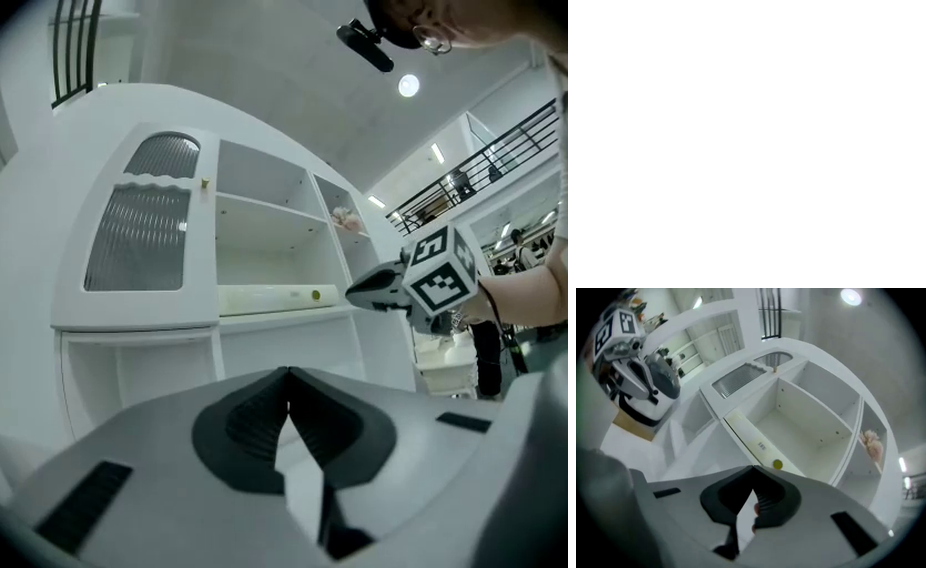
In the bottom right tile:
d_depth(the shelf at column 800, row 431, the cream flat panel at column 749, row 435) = 0.201 metres
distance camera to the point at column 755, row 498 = 0.338 metres
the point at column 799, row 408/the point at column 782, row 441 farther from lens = The point at column 782, row 441
